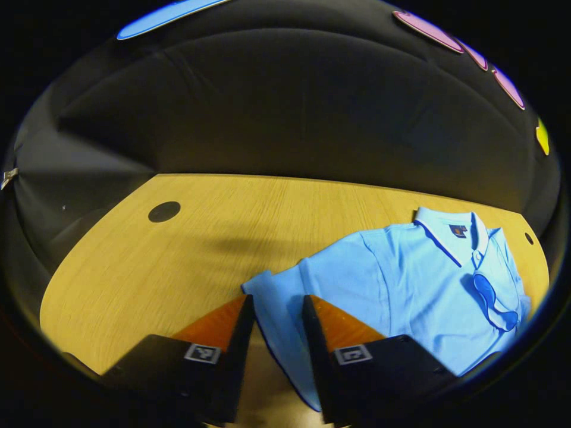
Find the distance between the surface at (144, 260) and the surface at (174, 296). Answer in cm.
around 6.6 cm

Find the distance between the surface at (221, 289) and the surface at (184, 315). Answer in cm.
around 4.2 cm

Find the distance between the surface at (415, 159) and the surface at (159, 260). Answer in cm.
around 36.7 cm

Is the surface at (309, 152) farther from the camera than the surface at (144, 260), or is it the other way around?
the surface at (309, 152)

Let me know the depth of the surface at (159, 260). Answer in cm.
around 15.7 cm

What's the range from the camera to the surface at (174, 296), in cm?
around 12.5 cm

Compare the depth of the surface at (415, 159) and the surface at (221, 289). Which is farther?
the surface at (415, 159)

